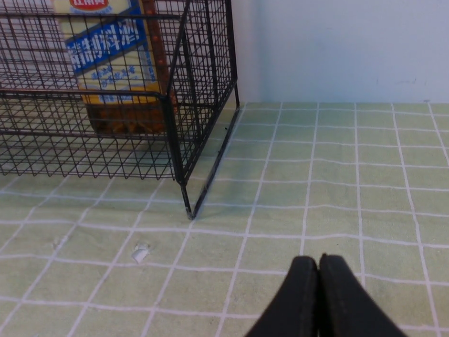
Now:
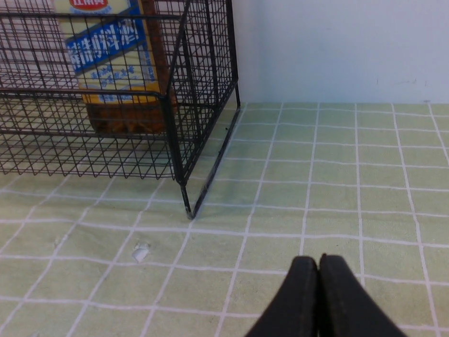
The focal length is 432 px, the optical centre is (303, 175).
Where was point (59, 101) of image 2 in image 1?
[58, 101]
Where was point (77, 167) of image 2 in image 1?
[77, 167]
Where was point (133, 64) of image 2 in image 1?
[134, 64]
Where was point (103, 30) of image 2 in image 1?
[104, 30]
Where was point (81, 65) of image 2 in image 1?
[81, 65]
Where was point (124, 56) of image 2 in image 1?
[124, 56]
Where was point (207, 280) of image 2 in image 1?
[207, 281]
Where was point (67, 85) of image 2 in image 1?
[66, 85]
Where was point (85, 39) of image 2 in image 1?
[85, 39]
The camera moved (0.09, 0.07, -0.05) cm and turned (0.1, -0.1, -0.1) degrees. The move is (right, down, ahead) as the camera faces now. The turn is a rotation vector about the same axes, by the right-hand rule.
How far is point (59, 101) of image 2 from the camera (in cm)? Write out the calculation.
In image 1: (58, 101)
Lens distortion: small
With the camera's turn undone = (58, 101) rotated by (-0.1, 0.1, 0.1) degrees = (59, 101)
Shift in x = 59 − 59 = 0 px, too small to triangulate
Depth by eye ≈ 58.9 cm
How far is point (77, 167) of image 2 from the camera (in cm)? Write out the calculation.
In image 1: (77, 167)
Lens distortion: small
With the camera's turn undone = (77, 167) rotated by (-0.1, 0.1, 0.1) degrees = (78, 167)
Shift in x = 78 − 77 = 1 px, too small to triangulate
Depth by eye ≈ 44.4 cm
